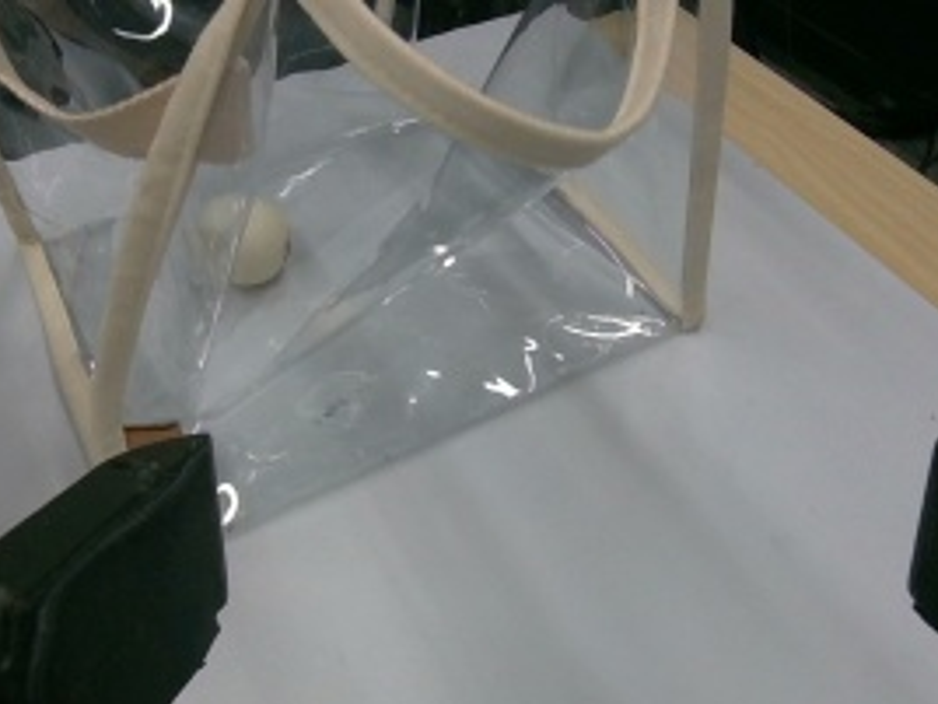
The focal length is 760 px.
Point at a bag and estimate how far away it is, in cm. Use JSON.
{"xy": [351, 239], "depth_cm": 37.1}
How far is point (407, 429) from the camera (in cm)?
30.5
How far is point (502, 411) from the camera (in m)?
0.310
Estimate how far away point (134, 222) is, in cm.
19.5
